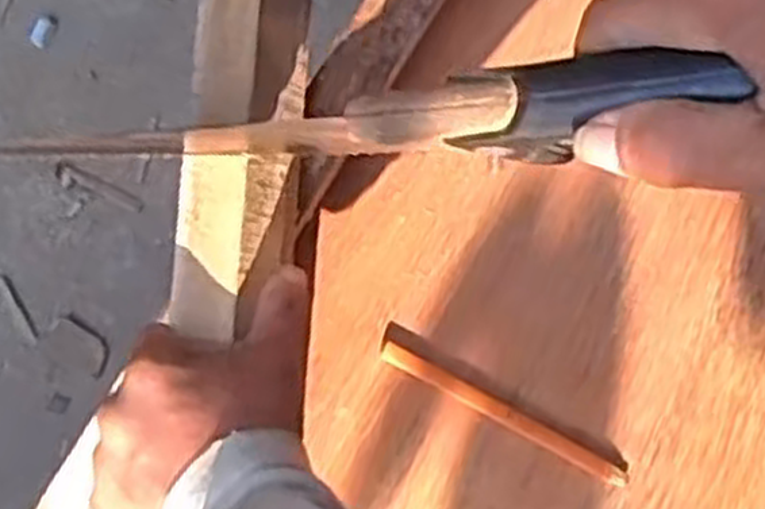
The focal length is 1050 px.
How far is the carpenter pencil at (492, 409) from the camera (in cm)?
59.5
